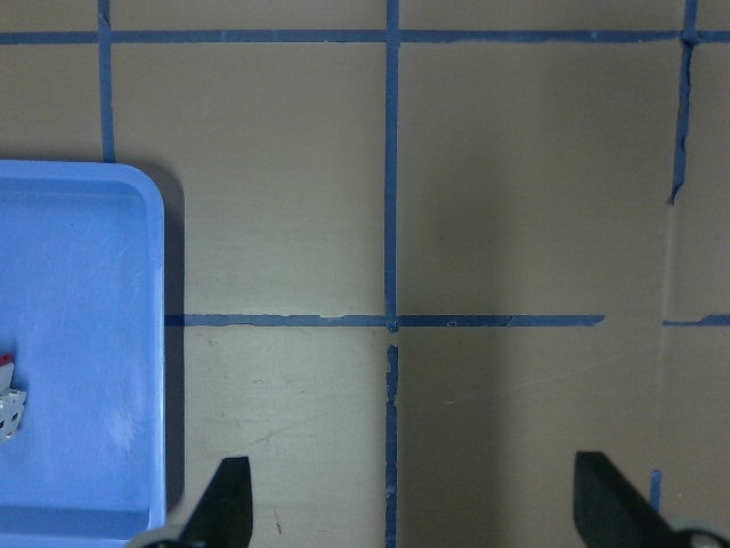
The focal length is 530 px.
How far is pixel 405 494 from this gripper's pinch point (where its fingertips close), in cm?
35.1

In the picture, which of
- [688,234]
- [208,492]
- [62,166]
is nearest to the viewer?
[208,492]

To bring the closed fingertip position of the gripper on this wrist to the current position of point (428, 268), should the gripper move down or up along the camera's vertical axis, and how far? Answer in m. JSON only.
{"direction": "up", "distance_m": 0.064}

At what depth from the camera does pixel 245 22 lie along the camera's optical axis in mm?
435

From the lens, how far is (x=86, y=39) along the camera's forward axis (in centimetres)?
43.7

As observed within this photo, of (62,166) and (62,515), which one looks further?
(62,515)

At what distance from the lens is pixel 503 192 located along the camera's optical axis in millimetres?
449

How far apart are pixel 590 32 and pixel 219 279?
372 millimetres

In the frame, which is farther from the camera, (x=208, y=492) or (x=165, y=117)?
(x=165, y=117)

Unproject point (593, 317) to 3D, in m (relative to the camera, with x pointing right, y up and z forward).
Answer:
(0.197, -0.036, 0.461)

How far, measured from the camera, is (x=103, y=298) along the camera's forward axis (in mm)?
459

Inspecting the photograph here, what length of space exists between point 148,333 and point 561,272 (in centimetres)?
36.1

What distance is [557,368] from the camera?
0.466m

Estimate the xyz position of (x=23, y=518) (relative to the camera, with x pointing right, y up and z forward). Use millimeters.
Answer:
(-307, -216, 469)

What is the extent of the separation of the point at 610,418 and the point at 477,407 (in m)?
0.120

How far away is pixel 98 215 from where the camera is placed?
1.477 feet

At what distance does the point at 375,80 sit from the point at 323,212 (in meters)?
0.118

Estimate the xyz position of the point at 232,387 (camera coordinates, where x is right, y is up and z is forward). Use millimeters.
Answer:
(-121, -99, 470)

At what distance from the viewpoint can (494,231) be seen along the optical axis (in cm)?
45.3

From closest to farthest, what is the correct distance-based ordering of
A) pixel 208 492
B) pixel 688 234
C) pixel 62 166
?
pixel 208 492
pixel 62 166
pixel 688 234

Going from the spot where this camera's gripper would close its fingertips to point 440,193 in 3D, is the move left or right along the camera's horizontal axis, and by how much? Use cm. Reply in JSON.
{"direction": "right", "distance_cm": 4.9}

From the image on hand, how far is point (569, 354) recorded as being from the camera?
46.5 cm

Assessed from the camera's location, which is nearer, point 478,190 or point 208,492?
point 208,492

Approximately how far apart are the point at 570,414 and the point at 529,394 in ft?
0.137

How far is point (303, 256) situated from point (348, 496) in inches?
8.72

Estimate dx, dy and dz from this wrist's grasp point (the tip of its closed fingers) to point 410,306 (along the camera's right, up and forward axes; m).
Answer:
(0.024, 0.031, 0.301)

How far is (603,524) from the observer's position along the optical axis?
12.6 centimetres
